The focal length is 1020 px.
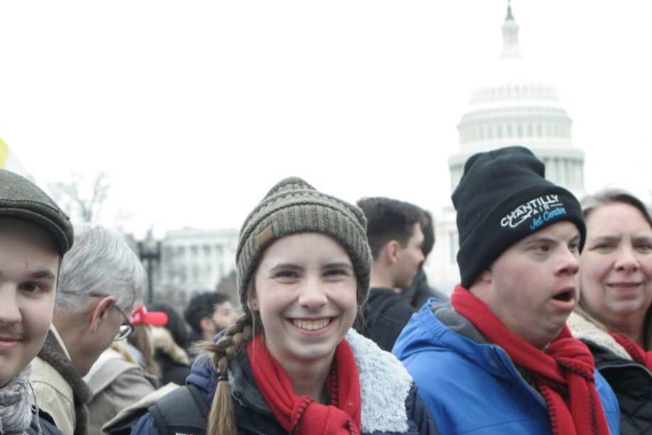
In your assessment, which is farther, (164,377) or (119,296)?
(164,377)

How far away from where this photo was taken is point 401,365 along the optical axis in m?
3.38

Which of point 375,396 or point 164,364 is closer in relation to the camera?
point 375,396

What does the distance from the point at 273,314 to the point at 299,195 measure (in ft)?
1.26

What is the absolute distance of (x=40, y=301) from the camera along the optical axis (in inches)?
109

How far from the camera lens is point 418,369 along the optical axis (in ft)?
12.1

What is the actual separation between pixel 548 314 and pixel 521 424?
16.1 inches

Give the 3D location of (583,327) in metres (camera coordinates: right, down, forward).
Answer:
(1.12, 0.48, 4.46)

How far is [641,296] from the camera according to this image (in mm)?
4532

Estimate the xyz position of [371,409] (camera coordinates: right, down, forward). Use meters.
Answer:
(0.14, 0.59, 3.14)

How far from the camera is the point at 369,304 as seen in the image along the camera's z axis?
587 cm

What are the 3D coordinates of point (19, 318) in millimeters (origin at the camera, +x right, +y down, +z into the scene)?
(-804, 266, 2665)

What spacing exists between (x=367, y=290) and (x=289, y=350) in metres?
0.42

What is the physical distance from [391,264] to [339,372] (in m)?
3.09

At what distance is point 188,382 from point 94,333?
1187 mm

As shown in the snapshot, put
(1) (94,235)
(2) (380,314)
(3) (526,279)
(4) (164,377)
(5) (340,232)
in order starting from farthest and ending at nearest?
(4) (164,377), (2) (380,314), (1) (94,235), (3) (526,279), (5) (340,232)

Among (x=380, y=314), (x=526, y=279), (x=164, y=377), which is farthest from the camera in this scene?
(x=164, y=377)

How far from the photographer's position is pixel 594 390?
371 centimetres

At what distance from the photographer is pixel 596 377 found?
13.3ft

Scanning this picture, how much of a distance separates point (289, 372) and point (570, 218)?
1290mm

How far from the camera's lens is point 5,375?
8.70 feet

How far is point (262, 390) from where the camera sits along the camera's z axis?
304 centimetres

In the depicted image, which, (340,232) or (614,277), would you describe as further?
(614,277)
